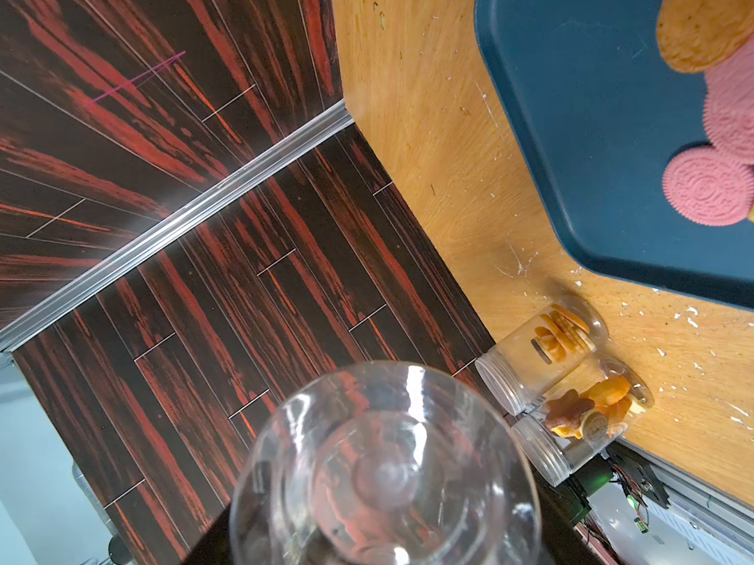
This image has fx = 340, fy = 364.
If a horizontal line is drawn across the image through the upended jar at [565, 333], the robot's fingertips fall below it.
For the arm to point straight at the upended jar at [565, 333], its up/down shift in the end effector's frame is 11.3 cm down.
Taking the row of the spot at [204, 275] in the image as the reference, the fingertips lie below it.
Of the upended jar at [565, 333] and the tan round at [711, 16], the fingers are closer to the tan round.
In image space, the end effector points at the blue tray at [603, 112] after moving up.
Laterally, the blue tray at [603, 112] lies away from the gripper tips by 13.5 cm to the right.
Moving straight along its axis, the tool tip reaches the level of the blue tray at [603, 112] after 17.1 cm.
